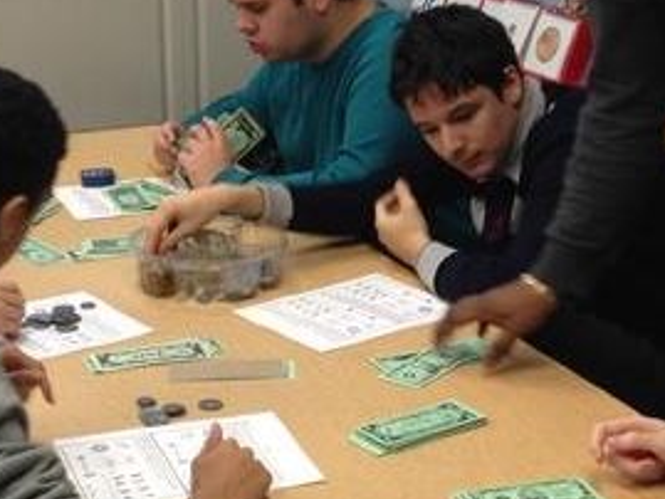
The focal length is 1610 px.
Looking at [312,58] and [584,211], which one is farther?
[312,58]

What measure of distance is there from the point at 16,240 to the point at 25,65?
135 inches

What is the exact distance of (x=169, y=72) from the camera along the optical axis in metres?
5.19

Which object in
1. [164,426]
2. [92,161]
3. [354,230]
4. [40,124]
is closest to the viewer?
[40,124]

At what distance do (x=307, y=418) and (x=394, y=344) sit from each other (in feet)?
0.93

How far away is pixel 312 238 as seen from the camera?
2.66 m

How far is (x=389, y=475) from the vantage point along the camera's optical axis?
5.75 feet

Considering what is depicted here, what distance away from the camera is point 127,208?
2.82m

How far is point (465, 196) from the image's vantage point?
2.72 meters

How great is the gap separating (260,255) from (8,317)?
0.42 metres

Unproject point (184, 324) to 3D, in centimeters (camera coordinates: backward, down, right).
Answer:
(-225, 10, -21)

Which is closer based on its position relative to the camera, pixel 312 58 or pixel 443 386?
pixel 443 386

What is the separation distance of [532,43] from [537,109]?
1692 millimetres

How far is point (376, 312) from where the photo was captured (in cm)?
229

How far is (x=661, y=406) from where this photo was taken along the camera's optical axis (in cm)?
225

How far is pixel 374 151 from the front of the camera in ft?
8.97

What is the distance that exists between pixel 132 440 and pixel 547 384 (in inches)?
20.6

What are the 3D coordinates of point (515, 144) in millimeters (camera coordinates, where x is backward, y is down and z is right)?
(-2503, -164, 285)

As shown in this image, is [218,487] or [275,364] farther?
[275,364]

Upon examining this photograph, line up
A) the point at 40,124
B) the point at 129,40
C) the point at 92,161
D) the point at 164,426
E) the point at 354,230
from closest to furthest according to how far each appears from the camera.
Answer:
the point at 40,124 → the point at 164,426 → the point at 354,230 → the point at 92,161 → the point at 129,40

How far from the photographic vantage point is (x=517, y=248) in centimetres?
237

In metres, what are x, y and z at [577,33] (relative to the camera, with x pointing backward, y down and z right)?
(-4.03, -0.54, 0.62)

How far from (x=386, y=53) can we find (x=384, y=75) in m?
0.06
